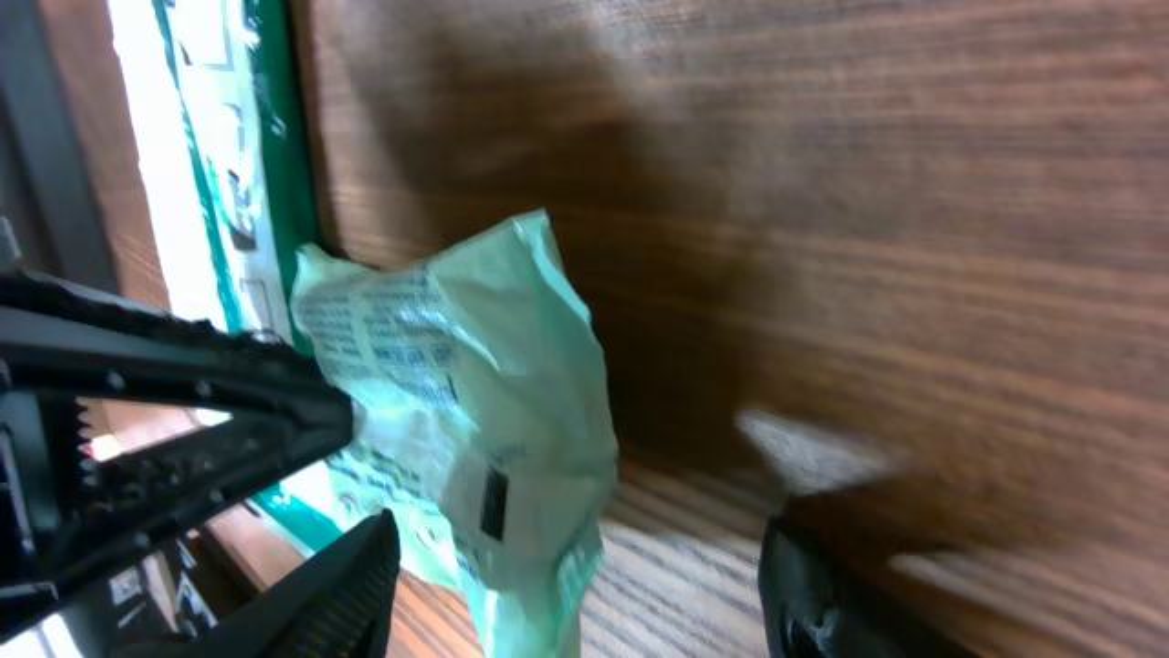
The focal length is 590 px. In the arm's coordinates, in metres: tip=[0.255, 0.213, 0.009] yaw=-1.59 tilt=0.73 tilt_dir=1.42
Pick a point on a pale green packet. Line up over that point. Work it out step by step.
Pale green packet: at (457, 346)
Going straight down, the gripper lands at: (577, 545)
Offset right in the picture ≈ -0.019 m
Offset up in the picture ≈ 0.032 m
Picture right, in the arm's axes = (cos(yaw), sin(yaw)) = (cos(-1.59), sin(-1.59)) = (-0.019, -1.000)
Picture up, in the arm's axes = (-sin(yaw), cos(yaw)) = (1.000, -0.019)
Move = offset right × picture right + offset up × picture up = -0.019 × (-0.019, -1.000) + 0.032 × (1.000, -0.019) = (0.032, 0.018) m
New position = tip + move = (0.255, 0.213) + (0.032, 0.018) = (0.287, 0.231) m
Length of the move = √(0.032² + 0.018²) = 0.037 m
Lined up already (within 0.02 m)? 0.037 ≥ 0.02, so no
